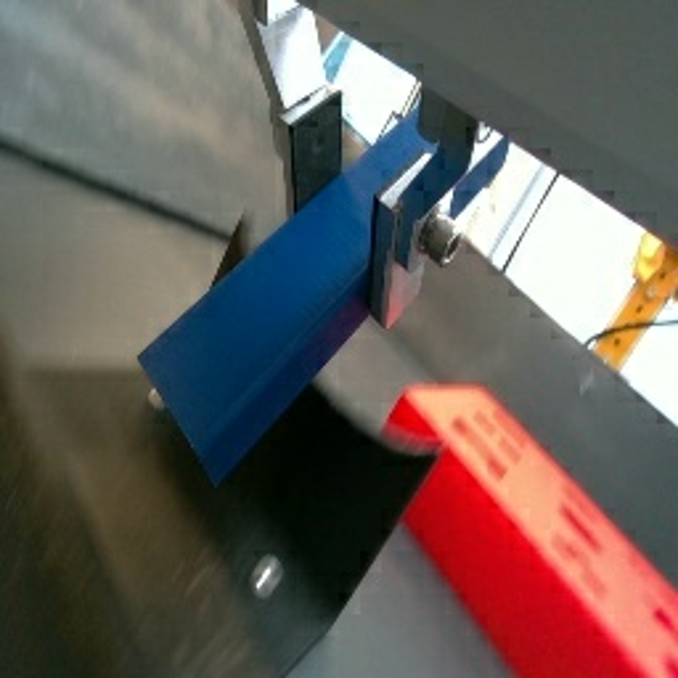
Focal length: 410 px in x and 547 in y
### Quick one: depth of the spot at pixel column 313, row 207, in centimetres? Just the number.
13.8

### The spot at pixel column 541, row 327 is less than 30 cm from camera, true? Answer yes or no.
No

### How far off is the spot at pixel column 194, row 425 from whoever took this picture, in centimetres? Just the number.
10.5

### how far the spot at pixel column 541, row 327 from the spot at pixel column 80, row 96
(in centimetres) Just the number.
52.1

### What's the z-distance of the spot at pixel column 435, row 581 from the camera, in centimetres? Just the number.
23.7

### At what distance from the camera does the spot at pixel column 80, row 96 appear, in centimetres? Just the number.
30.1

